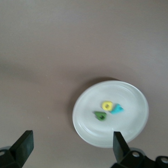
* **straight-line distance the green letter at (100, 115) to the yellow letter at (106, 105) (centimetres):** 3.4
* **measured distance the beige plate at (130, 96) to the spot at pixel (166, 19) (centimetres):** 20.0
* **the beige plate at (130, 96) distance from lens (centimetres):** 35.7
* **distance camera to the yellow letter at (106, 105) (centimetres):** 36.4
* **the green letter at (100, 115) depth (from camera) (centimetres):** 36.9
* **the spot at pixel (23, 97) to the spot at pixel (96, 142) straight line (centimetres):** 23.5
* **the spot at pixel (23, 97) depth value (centimetres):** 34.7
* **depth at the spot at pixel (13, 5) (centimetres):** 28.1
